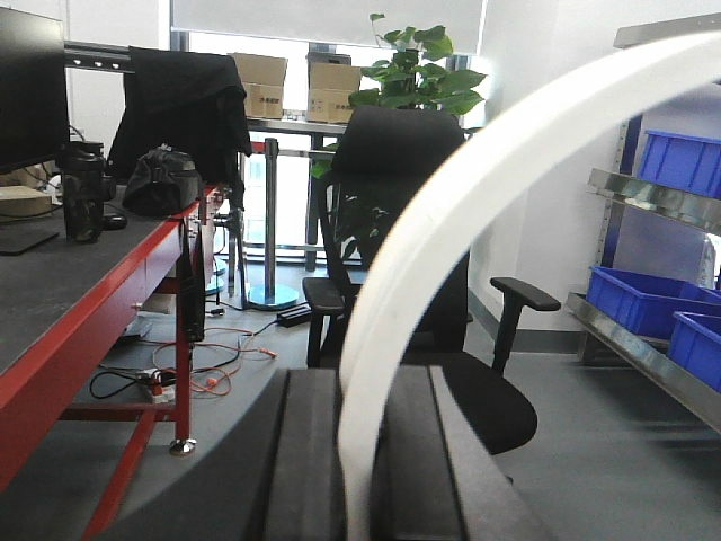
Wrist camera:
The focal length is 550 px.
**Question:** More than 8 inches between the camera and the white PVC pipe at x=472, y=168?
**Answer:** no

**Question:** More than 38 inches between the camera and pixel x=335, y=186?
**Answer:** yes

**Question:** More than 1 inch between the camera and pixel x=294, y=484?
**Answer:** yes

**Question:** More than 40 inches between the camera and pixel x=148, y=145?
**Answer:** yes

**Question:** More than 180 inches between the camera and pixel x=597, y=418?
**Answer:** no

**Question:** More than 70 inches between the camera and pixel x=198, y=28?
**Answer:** yes

